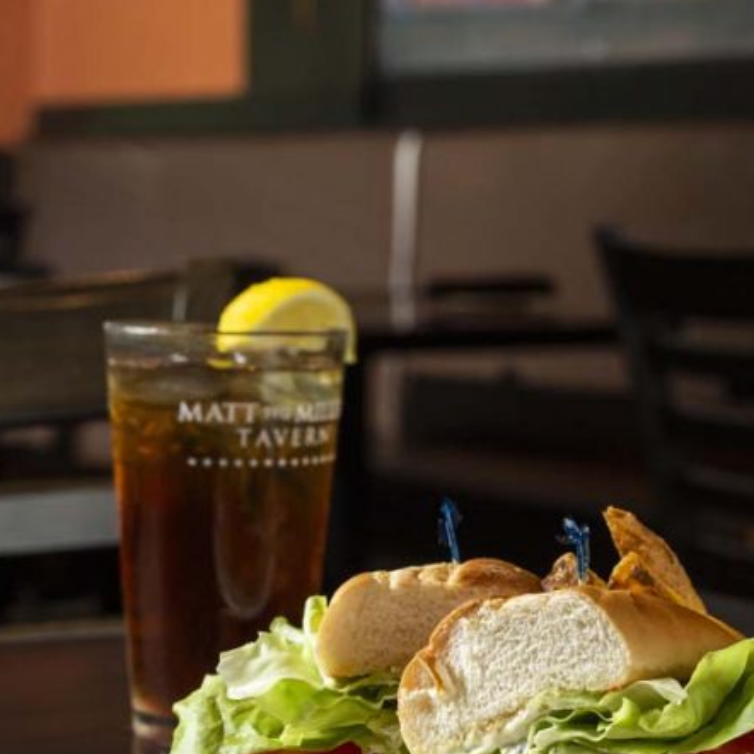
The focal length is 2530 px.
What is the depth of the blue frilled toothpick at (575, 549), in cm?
77.8
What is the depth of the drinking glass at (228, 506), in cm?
107.4
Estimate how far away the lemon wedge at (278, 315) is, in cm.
114.4
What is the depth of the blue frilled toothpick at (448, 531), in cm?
85.0
